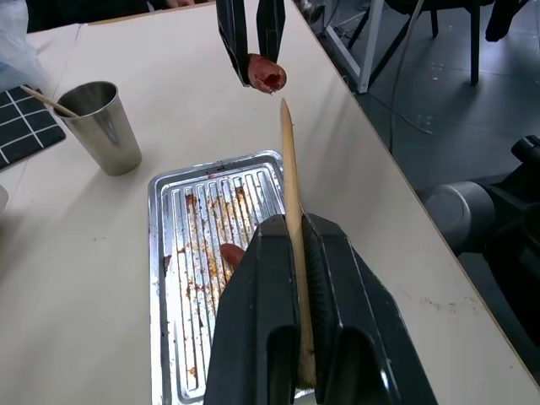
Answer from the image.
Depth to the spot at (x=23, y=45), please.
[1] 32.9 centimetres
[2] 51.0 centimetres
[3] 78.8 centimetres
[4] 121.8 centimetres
[2] 51.0 centimetres

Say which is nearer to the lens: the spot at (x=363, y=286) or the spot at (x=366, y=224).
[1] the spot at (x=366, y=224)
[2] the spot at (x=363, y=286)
[2] the spot at (x=363, y=286)

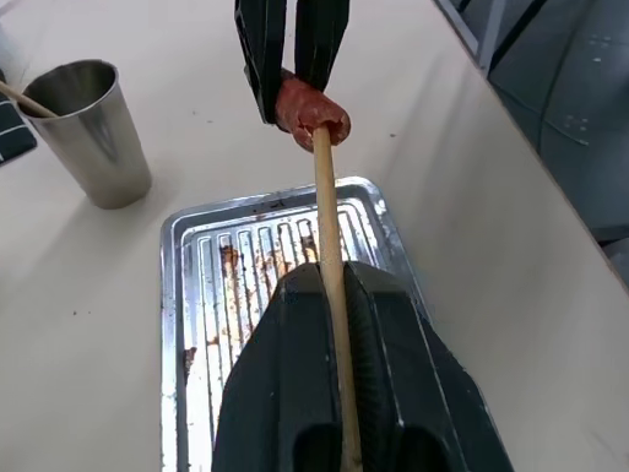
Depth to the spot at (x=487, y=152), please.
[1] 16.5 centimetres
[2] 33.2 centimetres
[2] 33.2 centimetres

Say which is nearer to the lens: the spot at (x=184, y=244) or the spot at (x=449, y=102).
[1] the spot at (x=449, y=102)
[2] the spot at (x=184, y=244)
[2] the spot at (x=184, y=244)

